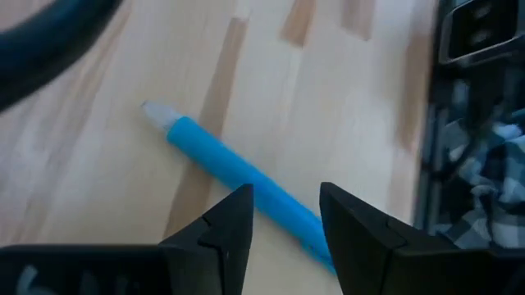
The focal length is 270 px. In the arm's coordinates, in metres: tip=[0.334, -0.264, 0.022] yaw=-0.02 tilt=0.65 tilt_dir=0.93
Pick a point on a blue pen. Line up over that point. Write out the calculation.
Blue pen: pixel (230, 164)
Where the gripper would land: (270, 196)
Error right in the image: about -0.020 m
Error up in the image: about 0.015 m
Image right, in the arm's axes = (cos(yaw), sin(yaw)) = (cos(-0.02), sin(-0.02)) = (1.000, -0.020)
Image up, in the arm's axes = (-sin(yaw), cos(yaw)) = (0.020, 1.000)
Move = error right * image right + error up * image up = -0.020 * (1.000, -0.020) + 0.015 * (0.020, 1.000) = (-0.020, 0.015) m
Target = tip + move = (0.334, -0.264) + (-0.020, 0.015) = (0.314, -0.249) m
Distance to move = sqrt((-0.020)^2 + 0.015^2) = 0.025 m
Already lined up (within 0.02 m)? 0.025 >= 0.02, so no
